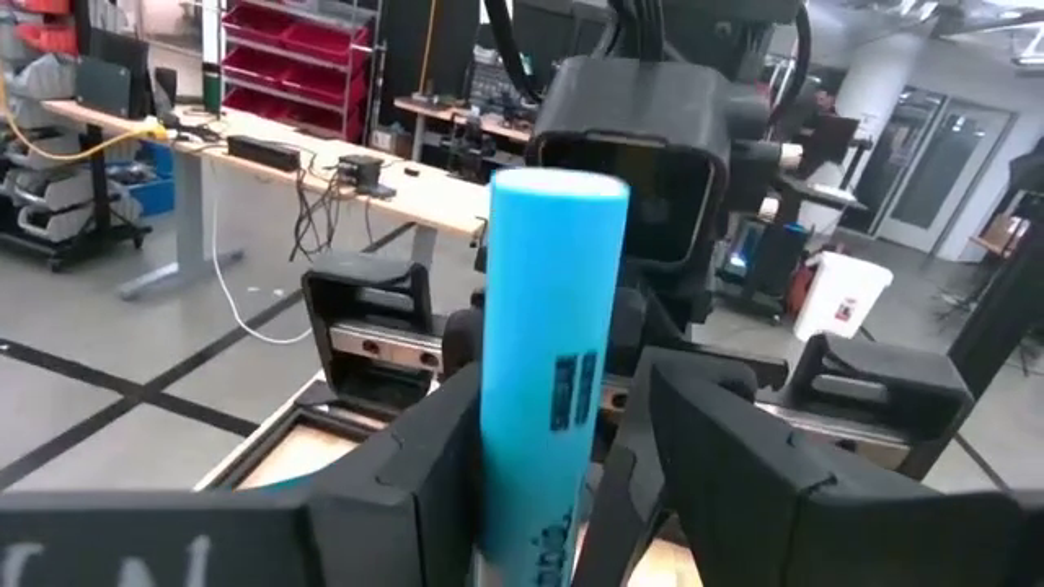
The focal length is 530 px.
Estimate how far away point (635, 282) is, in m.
0.16
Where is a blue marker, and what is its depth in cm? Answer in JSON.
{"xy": [560, 209], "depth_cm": 7.0}
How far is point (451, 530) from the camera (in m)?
0.07
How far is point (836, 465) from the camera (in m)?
0.06
